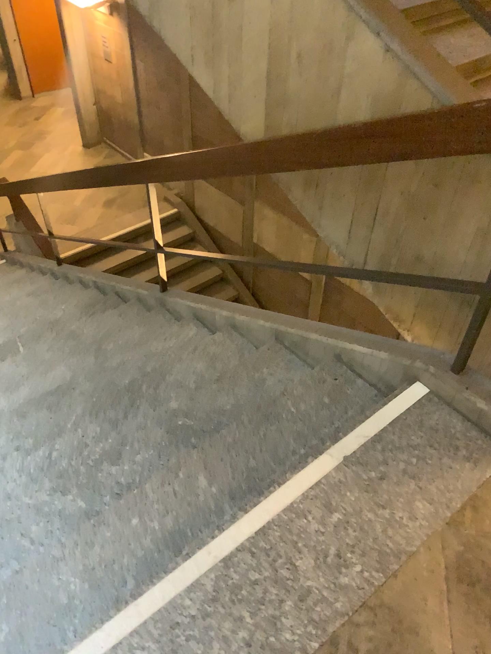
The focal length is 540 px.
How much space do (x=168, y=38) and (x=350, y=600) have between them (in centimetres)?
227

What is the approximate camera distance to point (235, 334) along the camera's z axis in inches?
103

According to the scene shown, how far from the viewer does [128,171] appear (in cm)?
272

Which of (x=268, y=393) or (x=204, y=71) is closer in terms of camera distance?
(x=268, y=393)

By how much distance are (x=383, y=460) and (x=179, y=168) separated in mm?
1497

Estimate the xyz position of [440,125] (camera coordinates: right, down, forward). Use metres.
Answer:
(0.48, -0.48, 1.33)

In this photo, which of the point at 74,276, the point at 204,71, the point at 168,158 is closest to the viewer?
the point at 204,71

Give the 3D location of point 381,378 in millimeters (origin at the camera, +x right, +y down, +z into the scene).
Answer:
(481, 205, 1910)

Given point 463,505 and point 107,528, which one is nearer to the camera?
point 463,505

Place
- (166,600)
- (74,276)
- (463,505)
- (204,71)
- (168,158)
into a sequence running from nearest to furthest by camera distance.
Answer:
(166,600)
(463,505)
(204,71)
(168,158)
(74,276)

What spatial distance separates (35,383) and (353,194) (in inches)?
71.2

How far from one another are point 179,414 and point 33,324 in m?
1.95

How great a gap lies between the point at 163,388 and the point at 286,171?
103 cm

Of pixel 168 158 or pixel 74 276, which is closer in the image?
pixel 168 158

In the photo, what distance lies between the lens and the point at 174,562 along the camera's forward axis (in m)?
1.43

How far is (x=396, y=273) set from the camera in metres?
1.88

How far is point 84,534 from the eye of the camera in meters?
1.56

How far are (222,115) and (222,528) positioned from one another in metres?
1.66

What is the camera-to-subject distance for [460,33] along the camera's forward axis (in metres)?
2.42

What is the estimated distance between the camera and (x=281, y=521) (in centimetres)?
141

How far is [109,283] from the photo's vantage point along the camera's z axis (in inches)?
154

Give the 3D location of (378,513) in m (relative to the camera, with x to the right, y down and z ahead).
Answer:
(0.36, 0.51, 1.44)

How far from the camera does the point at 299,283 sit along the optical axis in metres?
2.41
